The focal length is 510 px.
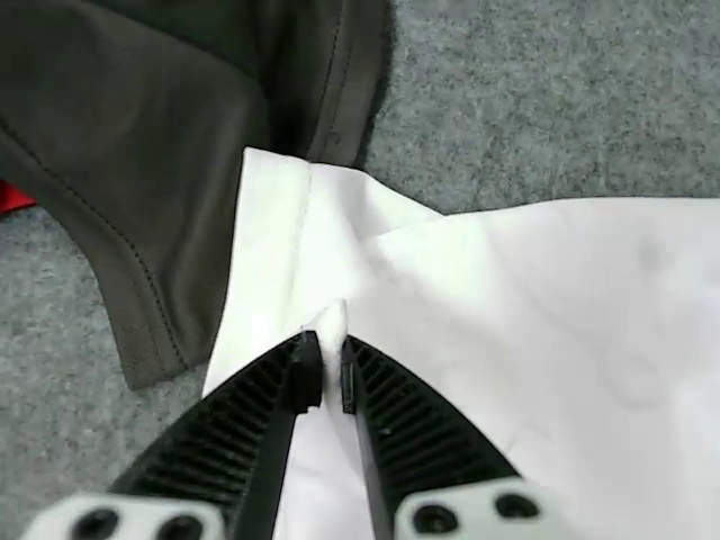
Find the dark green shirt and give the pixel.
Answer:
(147, 147)

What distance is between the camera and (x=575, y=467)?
0.484 feet

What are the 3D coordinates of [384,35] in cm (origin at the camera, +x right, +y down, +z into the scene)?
(1.5, -8.6, 19.4)

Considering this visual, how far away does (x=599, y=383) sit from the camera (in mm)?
159

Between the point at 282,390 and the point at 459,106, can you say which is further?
the point at 459,106

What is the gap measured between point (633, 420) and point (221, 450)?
0.431 ft

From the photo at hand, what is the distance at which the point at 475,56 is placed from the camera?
0.191 m

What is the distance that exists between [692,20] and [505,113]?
82 millimetres

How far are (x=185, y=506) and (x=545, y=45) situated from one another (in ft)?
0.630

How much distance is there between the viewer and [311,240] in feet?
0.514

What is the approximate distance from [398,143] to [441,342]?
74 mm

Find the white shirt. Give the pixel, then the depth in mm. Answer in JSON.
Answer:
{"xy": [506, 316], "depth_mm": 159}

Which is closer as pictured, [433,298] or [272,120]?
[433,298]

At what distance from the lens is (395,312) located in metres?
0.155

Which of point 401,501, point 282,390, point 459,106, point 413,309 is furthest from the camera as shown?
point 459,106

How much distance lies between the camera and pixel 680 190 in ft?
0.585

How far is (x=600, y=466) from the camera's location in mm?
150

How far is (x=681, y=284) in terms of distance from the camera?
16.6 cm

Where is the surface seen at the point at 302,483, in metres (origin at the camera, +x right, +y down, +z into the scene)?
(-0.013, 0.063, 0.148)
